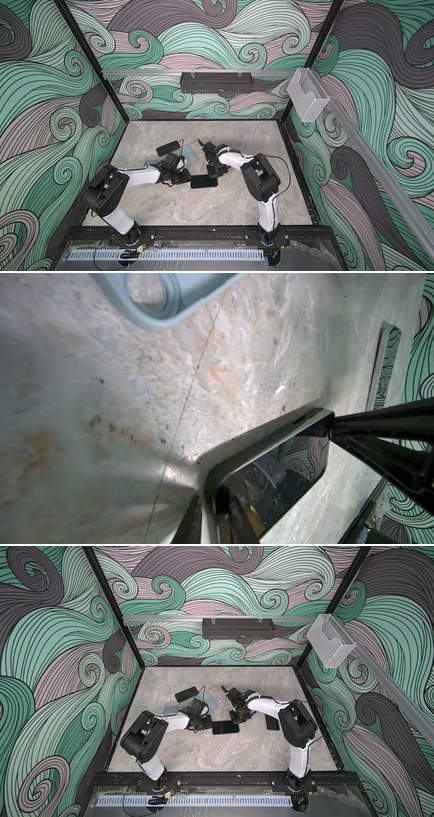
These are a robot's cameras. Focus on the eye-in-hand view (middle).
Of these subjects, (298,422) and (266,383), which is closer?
(266,383)

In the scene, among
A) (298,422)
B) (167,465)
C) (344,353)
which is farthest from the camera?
(344,353)

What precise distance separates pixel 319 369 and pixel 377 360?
17.9 cm

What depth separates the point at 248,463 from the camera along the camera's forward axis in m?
0.099

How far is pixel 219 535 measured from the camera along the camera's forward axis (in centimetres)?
9.3

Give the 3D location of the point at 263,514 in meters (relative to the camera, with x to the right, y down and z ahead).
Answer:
(0.034, 0.073, 0.117)

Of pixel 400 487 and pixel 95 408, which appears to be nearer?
pixel 95 408

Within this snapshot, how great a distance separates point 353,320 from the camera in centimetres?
18.9

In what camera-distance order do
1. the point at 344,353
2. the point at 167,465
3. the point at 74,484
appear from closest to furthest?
the point at 74,484 < the point at 167,465 < the point at 344,353

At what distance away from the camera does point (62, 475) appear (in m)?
0.057

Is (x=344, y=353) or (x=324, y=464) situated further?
(x=344, y=353)

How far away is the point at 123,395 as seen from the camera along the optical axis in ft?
0.215

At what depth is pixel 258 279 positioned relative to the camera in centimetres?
9.9

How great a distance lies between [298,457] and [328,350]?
0.105 meters

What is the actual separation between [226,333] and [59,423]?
0.084 m

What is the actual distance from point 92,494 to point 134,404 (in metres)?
0.038

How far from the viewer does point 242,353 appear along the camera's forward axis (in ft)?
0.328

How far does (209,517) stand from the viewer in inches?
3.71

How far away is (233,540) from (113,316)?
0.102 m

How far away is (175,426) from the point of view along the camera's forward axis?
0.265 ft

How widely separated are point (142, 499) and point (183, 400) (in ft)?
0.160

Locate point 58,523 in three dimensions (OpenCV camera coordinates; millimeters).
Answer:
(-61, 41, 58)

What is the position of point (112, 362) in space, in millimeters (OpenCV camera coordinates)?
(-41, -17, 62)
